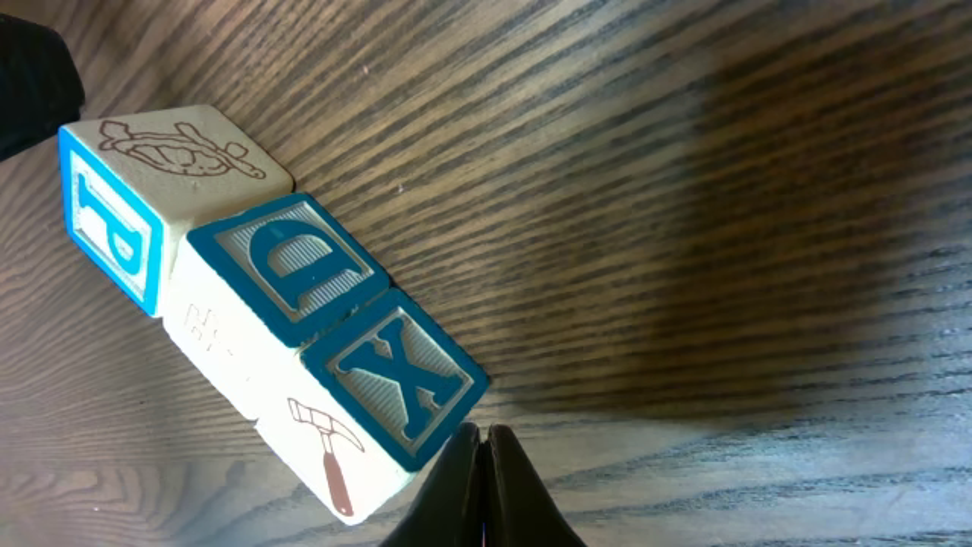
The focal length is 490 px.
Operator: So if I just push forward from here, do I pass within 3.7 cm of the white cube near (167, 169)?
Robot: nope
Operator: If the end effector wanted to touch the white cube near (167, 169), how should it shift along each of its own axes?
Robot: left: 6.0 cm, up: 5.0 cm, forward: 2.1 cm
